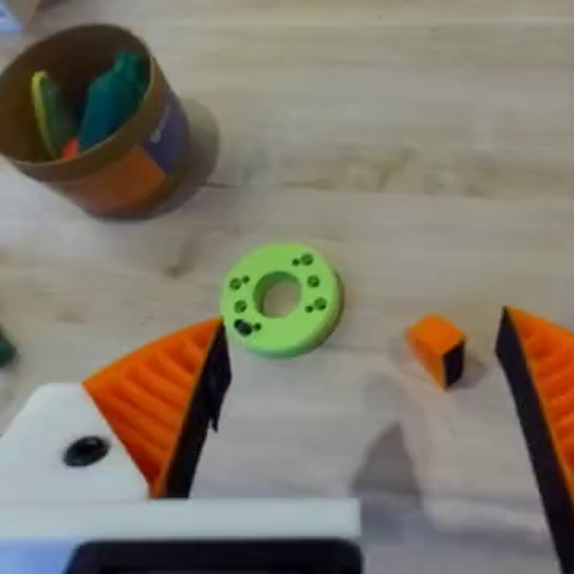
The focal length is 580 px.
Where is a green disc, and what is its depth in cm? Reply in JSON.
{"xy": [286, 335], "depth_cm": 41.4}
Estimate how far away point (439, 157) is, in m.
0.475
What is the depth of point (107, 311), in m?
0.469
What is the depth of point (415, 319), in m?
0.424
